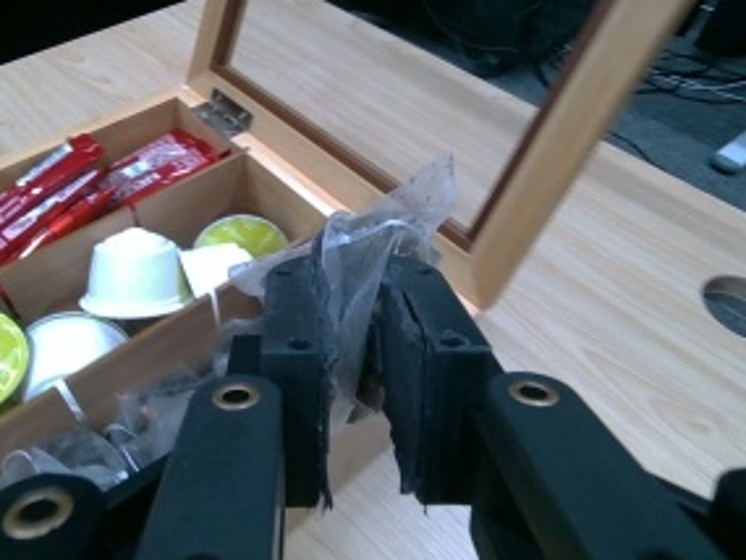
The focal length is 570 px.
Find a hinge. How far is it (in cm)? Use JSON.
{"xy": [221, 113], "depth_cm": 32.7}
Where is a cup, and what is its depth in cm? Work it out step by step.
Pixel: (137, 281)
Endpoints: (90, 273), (181, 273)
Apparent size = 181 - 90 = 91 px
Real size ≈ 4.1 cm
Distance from the camera = focal length * real size / apparent size = 570 * 4.1 / 91 = 25.7 cm
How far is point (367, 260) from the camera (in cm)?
10.3
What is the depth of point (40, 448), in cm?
21.6
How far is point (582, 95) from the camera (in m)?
0.199
